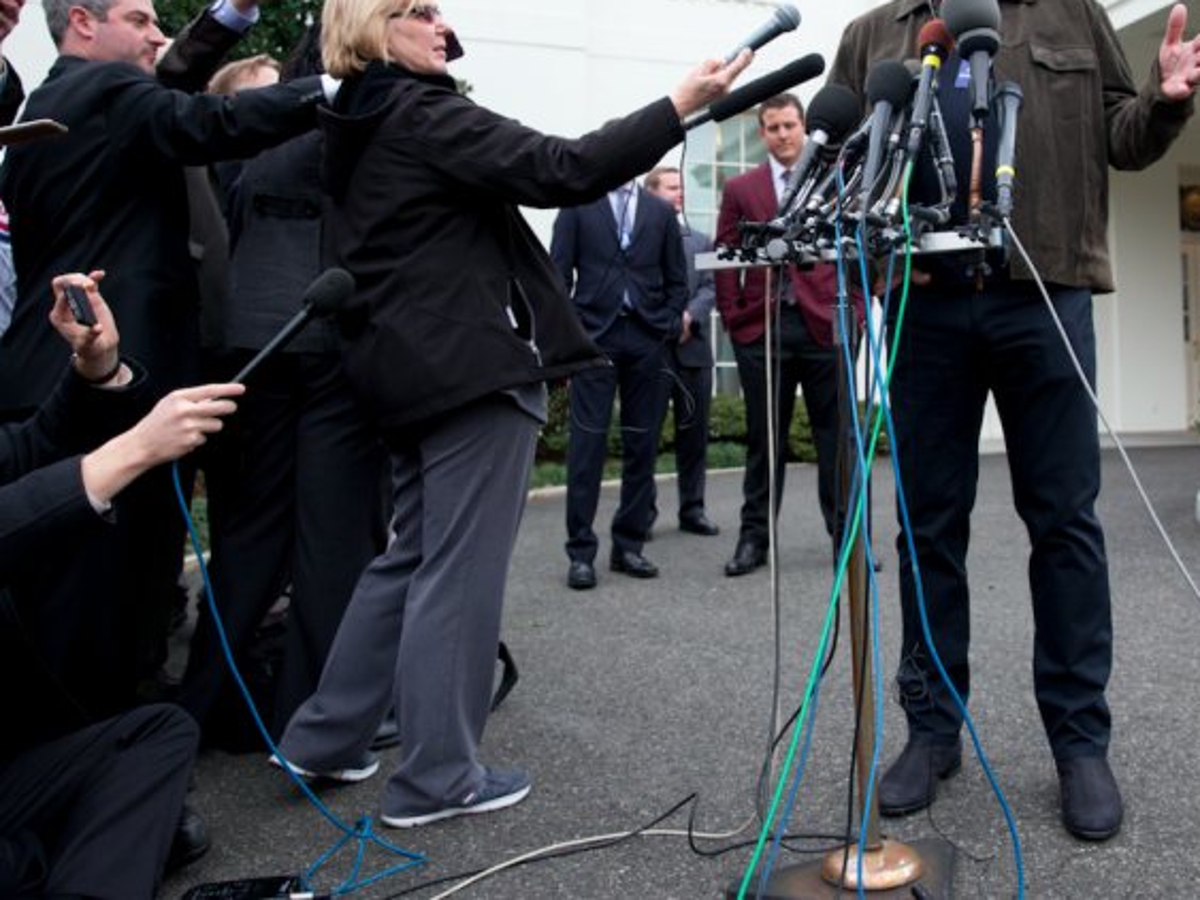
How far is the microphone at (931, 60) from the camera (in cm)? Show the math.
Edge pixels: (947, 32), (907, 156)
Actual size parallel to the image plane ≈ 24.2 cm
Size in pixels = √((947 - 907)² + (156 - 32)²) = 130 px
Focal length ≈ 1040 px
Distance from the camera = focal length · actual size / size in pixels = 1040 · 24.2 / 130 = 193.6 cm
